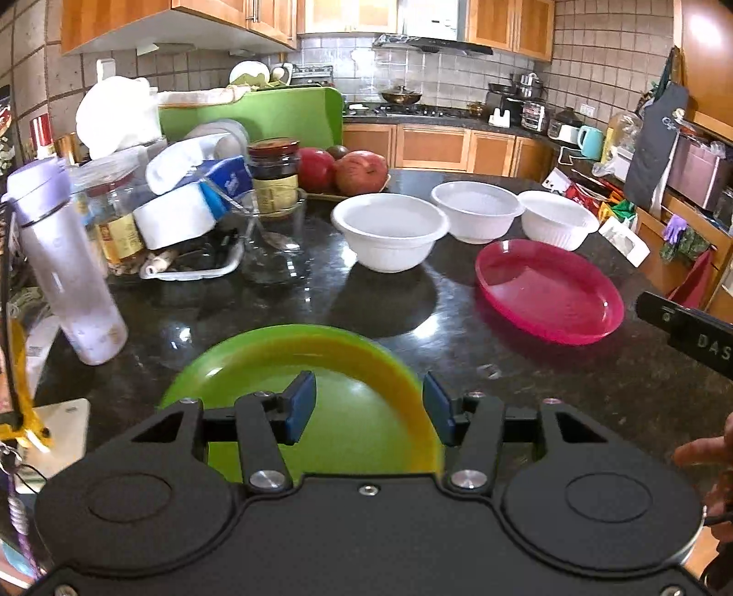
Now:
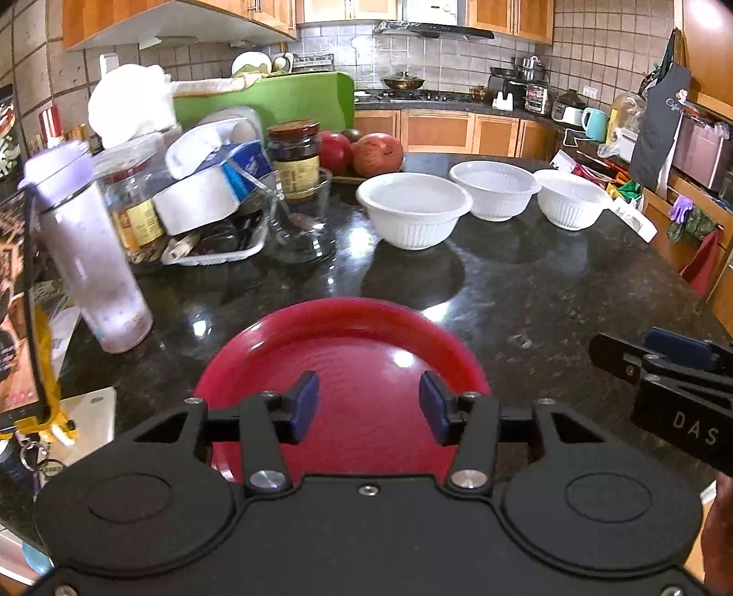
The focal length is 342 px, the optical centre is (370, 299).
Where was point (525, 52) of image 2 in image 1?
[524, 69]
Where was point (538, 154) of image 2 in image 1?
[533, 171]
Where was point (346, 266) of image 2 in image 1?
[319, 287]
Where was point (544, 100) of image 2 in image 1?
[540, 117]
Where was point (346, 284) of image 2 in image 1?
[317, 306]
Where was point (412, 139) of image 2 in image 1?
[407, 154]
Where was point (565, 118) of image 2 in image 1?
[560, 136]
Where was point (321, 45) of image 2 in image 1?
[321, 56]
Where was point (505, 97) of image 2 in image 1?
[502, 114]
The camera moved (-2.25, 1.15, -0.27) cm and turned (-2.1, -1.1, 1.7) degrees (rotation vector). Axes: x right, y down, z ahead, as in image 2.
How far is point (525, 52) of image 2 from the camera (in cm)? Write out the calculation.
Same point in image 1: (524, 69)
Lens distortion: too large to triangulate
Estimated depth ~ 232.8 cm
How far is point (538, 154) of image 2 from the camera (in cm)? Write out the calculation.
Same point in image 1: (533, 171)
Lens distortion: too large to triangulate
Estimated depth ~ 249.0 cm
